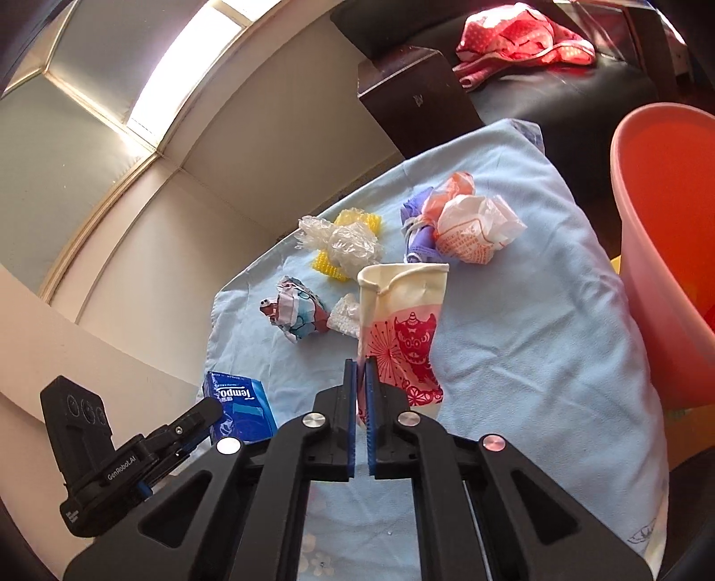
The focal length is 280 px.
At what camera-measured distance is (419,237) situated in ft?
0.61

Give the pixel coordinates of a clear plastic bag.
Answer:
(341,239)

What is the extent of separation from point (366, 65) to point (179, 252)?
3.323 feet

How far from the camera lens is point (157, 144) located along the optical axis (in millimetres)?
941

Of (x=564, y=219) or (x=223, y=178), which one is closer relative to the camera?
(x=564, y=219)

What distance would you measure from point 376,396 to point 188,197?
1397 mm

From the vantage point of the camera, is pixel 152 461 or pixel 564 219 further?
pixel 564 219

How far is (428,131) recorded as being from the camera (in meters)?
0.45

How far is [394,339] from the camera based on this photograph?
13.1cm

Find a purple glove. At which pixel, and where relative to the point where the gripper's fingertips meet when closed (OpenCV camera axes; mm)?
(419,227), offset (45, -87, 71)

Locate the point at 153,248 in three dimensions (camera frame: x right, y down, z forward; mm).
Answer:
(-825, -185, 875)

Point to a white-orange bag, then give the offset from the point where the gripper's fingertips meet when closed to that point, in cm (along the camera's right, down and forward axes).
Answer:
[473,227], offset (7.0, -7.8, 2.9)

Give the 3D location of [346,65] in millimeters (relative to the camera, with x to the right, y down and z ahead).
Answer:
(-47, -915, 817)

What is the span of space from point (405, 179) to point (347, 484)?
11.41 inches

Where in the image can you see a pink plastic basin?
(660, 224)

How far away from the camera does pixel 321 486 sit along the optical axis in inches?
6.79

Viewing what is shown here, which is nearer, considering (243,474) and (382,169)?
(243,474)

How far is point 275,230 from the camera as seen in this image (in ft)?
4.95

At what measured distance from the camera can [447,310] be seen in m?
0.19

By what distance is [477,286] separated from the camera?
0.18 meters

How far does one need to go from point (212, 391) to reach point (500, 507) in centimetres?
20.0
